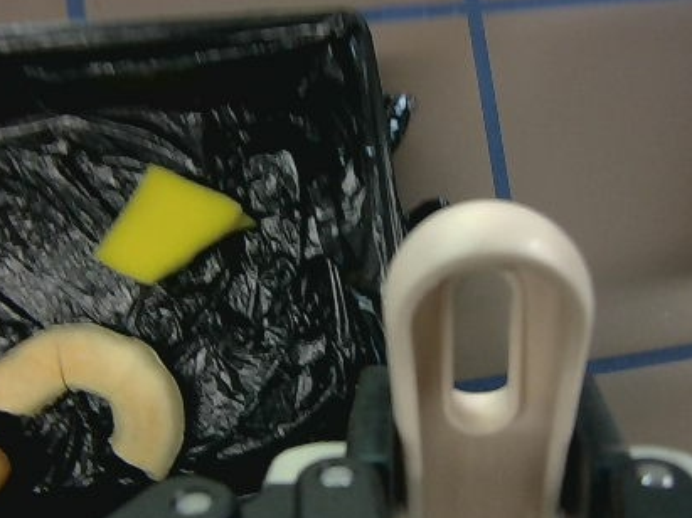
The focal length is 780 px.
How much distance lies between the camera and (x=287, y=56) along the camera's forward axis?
1.409ft

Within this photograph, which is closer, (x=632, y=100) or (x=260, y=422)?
(x=260, y=422)

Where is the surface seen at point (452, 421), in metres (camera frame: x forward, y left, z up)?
(0.144, -0.020, -0.030)

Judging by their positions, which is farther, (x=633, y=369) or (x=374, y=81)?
(x=633, y=369)

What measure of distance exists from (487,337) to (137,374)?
0.215 m

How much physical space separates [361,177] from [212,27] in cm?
11.5

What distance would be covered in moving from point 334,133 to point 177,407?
182mm

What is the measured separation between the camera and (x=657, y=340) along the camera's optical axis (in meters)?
0.510

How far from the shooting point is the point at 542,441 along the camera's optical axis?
0.451ft

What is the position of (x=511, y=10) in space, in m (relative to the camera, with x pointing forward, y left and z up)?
(0.528, -0.114, 0.172)

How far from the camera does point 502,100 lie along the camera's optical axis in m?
0.521

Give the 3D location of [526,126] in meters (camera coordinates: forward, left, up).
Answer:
(0.521, -0.123, 0.090)

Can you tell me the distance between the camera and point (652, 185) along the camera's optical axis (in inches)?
20.61

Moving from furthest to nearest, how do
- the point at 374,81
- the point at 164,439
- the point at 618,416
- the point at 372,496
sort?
the point at 618,416 > the point at 164,439 > the point at 374,81 > the point at 372,496

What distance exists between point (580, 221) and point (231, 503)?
452 millimetres

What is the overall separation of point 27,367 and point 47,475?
61mm

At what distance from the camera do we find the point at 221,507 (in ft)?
0.339

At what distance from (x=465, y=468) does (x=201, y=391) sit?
0.341 meters

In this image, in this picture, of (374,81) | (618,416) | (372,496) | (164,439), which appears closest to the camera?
(372,496)

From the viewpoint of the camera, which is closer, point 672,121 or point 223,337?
point 223,337

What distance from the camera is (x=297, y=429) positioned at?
46.9cm

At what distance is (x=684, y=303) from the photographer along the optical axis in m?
0.515

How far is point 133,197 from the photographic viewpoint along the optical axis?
0.478 meters
